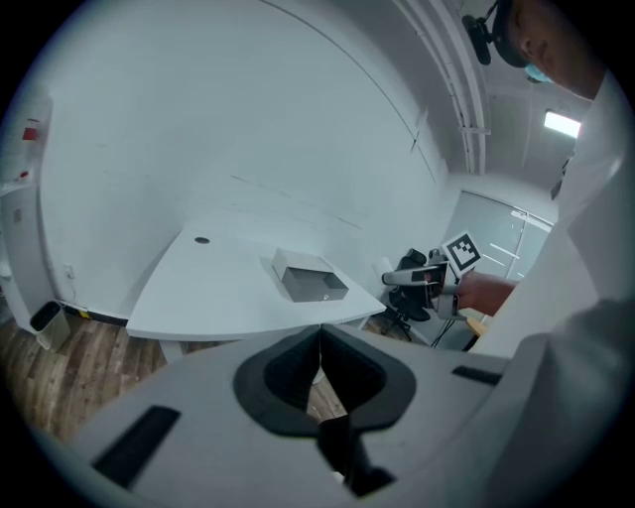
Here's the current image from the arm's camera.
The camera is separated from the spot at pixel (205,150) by 49.4 centimeters.
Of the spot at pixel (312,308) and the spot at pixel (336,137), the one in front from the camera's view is the spot at pixel (312,308).
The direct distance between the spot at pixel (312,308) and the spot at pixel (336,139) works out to 93.8 centimeters.
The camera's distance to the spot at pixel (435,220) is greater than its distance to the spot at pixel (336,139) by 127.4 centimeters.
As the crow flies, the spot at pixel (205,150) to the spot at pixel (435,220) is 287.6 centimeters.
